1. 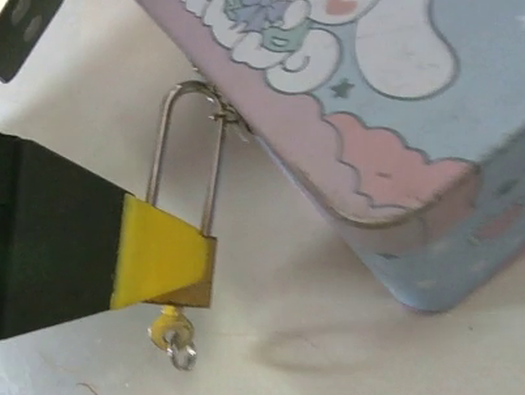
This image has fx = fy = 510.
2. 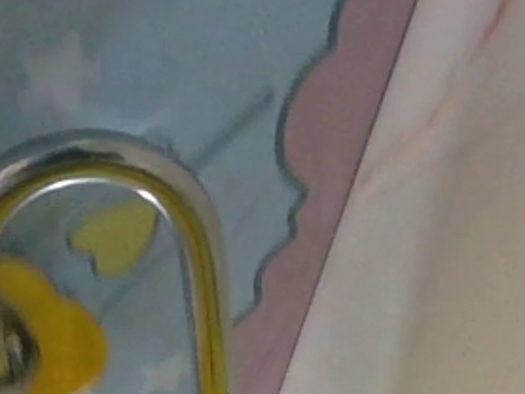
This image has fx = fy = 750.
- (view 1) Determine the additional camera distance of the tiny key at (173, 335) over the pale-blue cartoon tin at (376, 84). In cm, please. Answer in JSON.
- {"answer_cm": 6.7}
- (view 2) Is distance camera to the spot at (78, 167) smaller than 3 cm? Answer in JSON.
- {"answer": false}
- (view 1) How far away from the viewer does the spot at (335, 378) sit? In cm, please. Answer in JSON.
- {"answer_cm": 17.1}
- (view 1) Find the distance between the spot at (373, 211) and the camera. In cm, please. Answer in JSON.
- {"answer_cm": 11.5}
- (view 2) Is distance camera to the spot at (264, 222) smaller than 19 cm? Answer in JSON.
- {"answer": true}
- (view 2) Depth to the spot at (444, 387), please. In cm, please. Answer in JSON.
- {"answer_cm": 7.6}
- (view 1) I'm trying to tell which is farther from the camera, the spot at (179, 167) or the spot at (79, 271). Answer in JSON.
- {"answer": "spot at (179, 167)"}
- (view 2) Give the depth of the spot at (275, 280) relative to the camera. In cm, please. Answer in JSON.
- {"answer_cm": 9.3}
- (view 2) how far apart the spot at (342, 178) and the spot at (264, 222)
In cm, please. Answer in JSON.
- {"answer_cm": 1.0}
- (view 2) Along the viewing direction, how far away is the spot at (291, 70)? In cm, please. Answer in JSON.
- {"answer_cm": 7.9}
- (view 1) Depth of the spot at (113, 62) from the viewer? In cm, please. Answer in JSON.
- {"answer_cm": 31.3}
